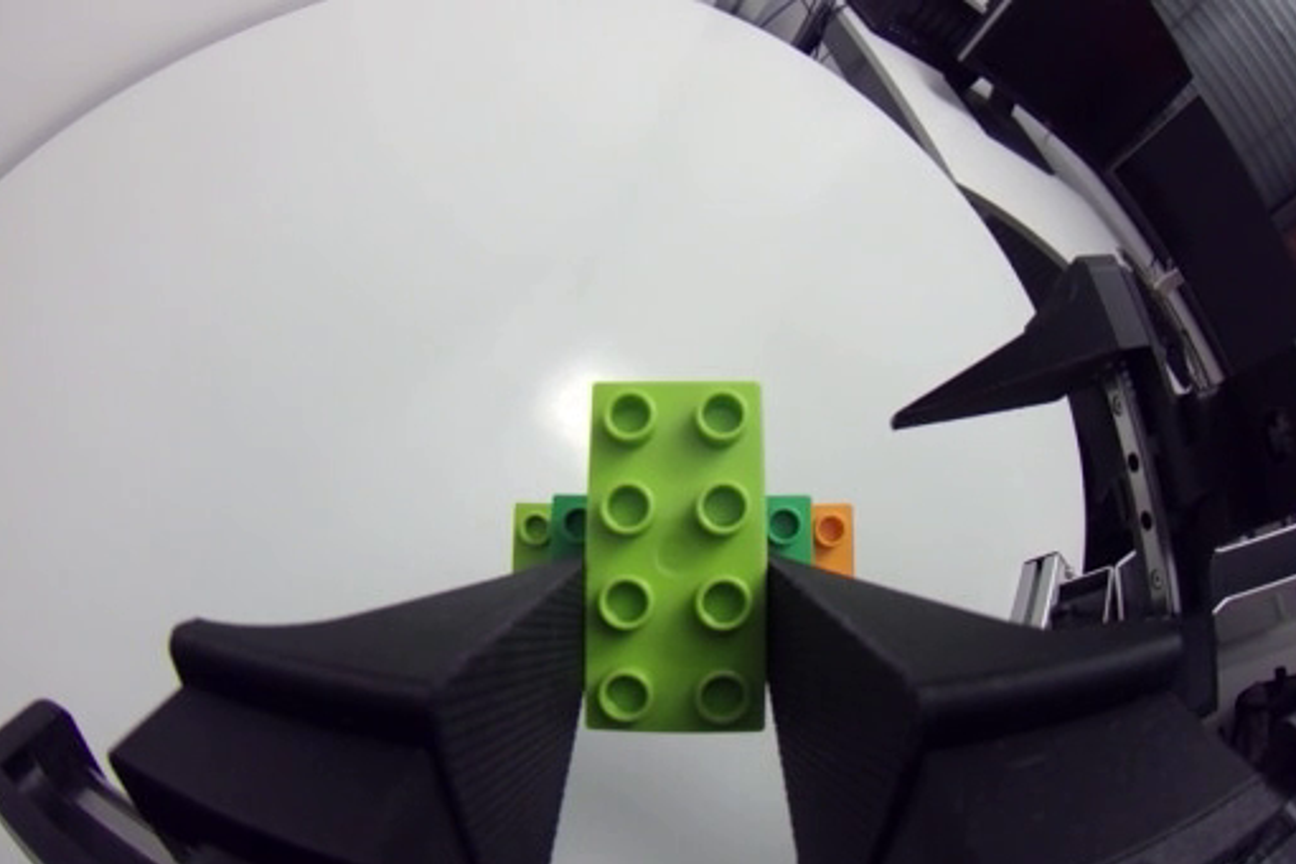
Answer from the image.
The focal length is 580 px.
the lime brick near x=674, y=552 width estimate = 3.0 cm
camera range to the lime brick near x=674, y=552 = 9.4 cm
